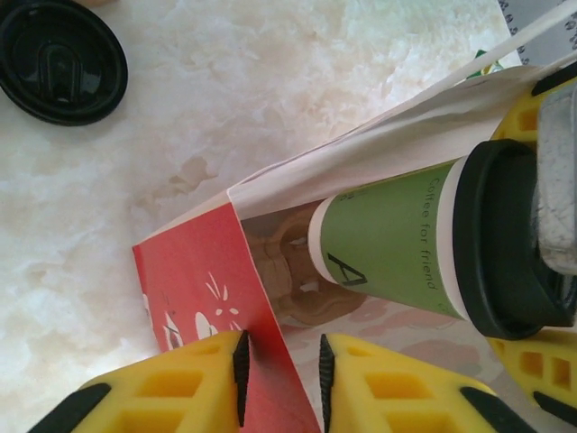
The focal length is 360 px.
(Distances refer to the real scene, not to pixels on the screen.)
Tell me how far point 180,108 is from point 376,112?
23.8 cm

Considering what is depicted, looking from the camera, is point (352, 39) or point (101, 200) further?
point (352, 39)

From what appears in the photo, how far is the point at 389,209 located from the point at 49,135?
0.898 feet

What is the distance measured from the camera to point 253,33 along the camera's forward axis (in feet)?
1.22

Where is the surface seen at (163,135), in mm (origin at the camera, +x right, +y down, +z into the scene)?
(-109, -76, 323)

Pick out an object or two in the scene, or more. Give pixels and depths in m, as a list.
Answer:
- takeout coffee (388, 239): 0.163 m
- loose black lid (59, 59): 0.270 m

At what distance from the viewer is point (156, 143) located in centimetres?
32.0

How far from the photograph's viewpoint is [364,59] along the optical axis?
1.431 feet

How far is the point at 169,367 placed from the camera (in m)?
0.07

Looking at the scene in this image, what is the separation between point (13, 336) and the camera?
26.3 cm

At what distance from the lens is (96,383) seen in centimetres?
6.5

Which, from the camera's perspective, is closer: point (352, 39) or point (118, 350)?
point (118, 350)

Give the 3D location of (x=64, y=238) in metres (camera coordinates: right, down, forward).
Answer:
(-0.175, 0.015, 0.283)

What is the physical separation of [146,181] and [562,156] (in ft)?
0.99

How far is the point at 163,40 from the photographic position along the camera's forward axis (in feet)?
1.08

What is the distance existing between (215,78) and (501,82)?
268 millimetres

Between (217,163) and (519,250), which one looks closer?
(519,250)

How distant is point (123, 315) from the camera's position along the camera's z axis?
0.30 m
